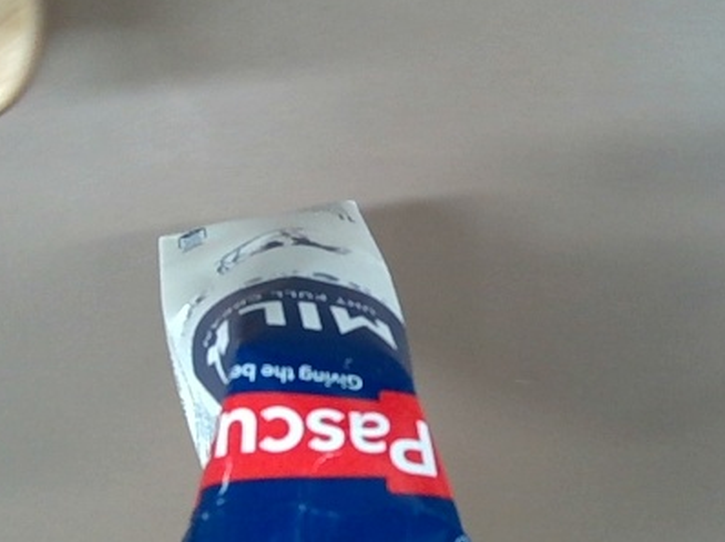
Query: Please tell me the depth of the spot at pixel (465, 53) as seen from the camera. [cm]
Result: 36.9 cm
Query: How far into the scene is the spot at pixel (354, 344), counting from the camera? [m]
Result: 0.146 m
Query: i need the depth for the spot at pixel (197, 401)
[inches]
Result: 7.0 in
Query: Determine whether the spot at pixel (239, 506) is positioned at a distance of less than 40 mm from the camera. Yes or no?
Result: no
